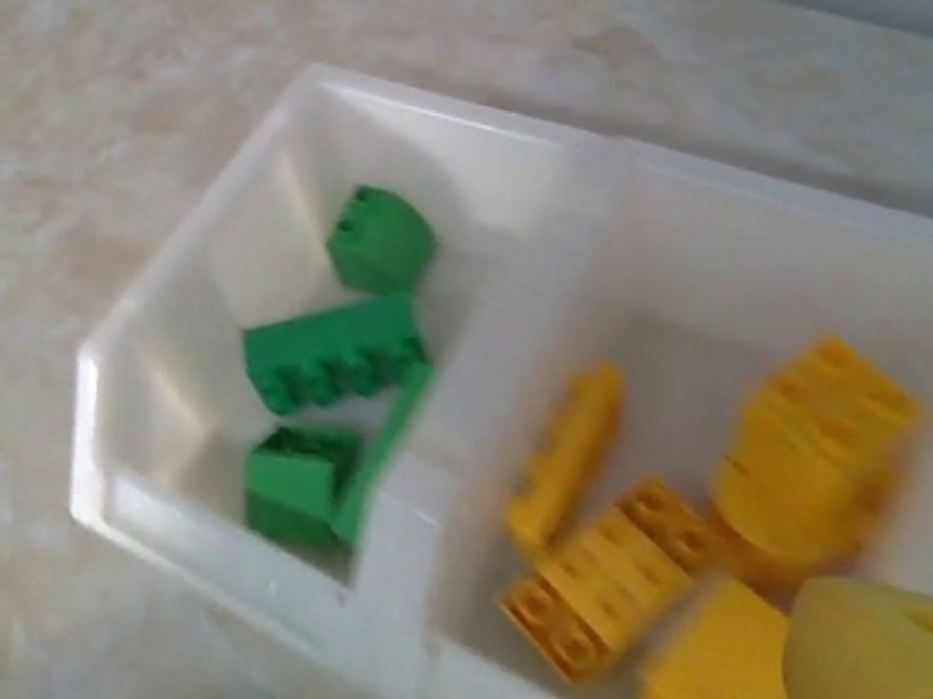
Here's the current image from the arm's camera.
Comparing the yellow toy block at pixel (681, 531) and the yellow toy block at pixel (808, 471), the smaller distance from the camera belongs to the yellow toy block at pixel (808, 471).
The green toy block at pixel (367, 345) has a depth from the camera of thirty-four centimetres.
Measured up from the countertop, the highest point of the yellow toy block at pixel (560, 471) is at four centimetres.
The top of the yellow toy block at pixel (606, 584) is three centimetres above the countertop.
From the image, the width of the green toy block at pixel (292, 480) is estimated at three centimetres.
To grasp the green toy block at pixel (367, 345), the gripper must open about three centimetres.
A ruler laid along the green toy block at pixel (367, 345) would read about six centimetres.
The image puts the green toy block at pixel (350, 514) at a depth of thirty centimetres.
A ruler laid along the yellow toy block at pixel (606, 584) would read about five centimetres.
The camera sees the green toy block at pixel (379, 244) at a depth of thirty-seven centimetres.
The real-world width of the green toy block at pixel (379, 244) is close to four centimetres.
